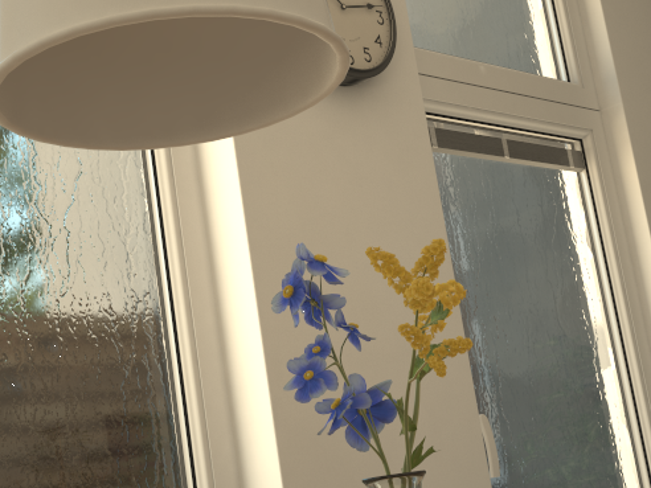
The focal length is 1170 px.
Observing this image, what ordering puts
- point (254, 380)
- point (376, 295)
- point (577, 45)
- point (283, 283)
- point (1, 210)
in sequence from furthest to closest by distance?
point (577, 45) > point (376, 295) > point (254, 380) > point (1, 210) > point (283, 283)

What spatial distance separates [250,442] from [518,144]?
57.7 inches

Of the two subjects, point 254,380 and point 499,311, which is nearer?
point 254,380

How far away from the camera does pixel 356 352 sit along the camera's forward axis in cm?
268

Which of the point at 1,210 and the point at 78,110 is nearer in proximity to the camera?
the point at 78,110

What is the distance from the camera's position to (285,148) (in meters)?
2.70

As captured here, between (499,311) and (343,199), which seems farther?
(499,311)

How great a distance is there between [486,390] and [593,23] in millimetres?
1414

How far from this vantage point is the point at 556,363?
11.1 ft

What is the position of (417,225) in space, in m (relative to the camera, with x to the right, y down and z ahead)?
(0.23, -0.05, 2.95)

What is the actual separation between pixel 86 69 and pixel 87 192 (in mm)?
1712

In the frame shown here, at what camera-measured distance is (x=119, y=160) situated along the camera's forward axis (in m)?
2.59

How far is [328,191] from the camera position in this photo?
2.76 meters

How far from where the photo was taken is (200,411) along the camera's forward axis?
2.52 meters

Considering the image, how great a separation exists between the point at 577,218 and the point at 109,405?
1.81 metres

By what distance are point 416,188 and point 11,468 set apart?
1266mm

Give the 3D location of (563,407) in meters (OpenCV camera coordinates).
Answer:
(0.68, 0.47, 3.36)

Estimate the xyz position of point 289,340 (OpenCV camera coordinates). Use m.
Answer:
(-0.08, 0.21, 2.55)

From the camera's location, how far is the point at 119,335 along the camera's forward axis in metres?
2.46

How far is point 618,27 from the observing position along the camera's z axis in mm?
3915

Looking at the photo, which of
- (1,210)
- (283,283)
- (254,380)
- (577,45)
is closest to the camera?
(283,283)

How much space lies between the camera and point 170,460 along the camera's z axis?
2467 millimetres

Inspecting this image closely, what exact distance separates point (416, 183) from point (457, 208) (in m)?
0.32
